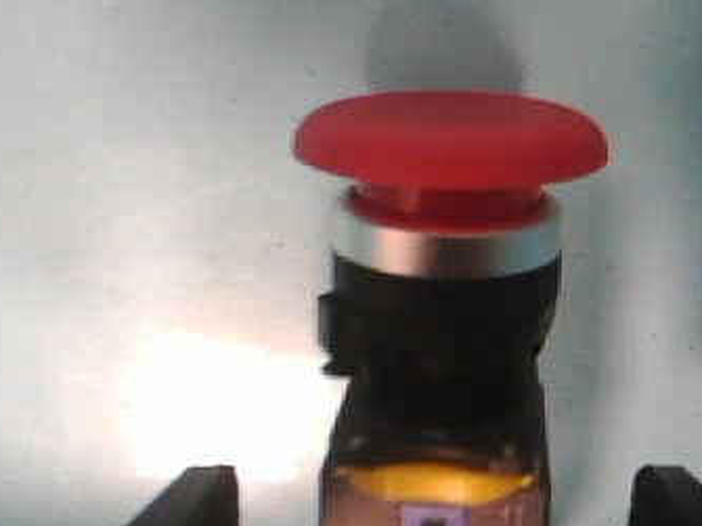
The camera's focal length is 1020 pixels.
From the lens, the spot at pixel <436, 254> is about 11.5 cm away.
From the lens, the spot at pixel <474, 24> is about 14.5 cm away.
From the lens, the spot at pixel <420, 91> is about 14.7 cm away.
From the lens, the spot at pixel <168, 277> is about 16.4 cm away.
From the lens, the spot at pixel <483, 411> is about 12.0 cm away.
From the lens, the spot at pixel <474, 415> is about 12.0 cm away.
